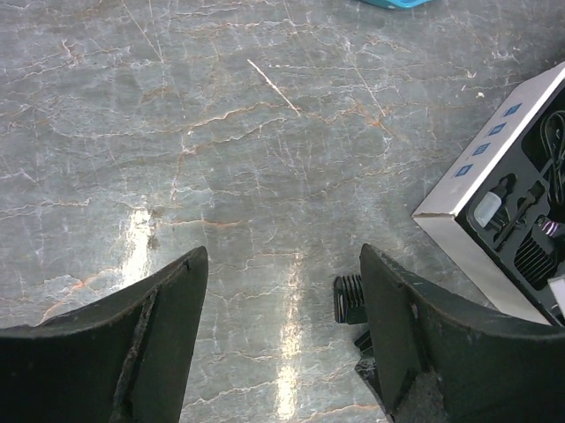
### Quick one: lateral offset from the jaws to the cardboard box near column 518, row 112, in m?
0.226 m right.

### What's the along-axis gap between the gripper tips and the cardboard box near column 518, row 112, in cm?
20.5 cm.

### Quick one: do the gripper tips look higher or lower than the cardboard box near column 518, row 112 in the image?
Lower.

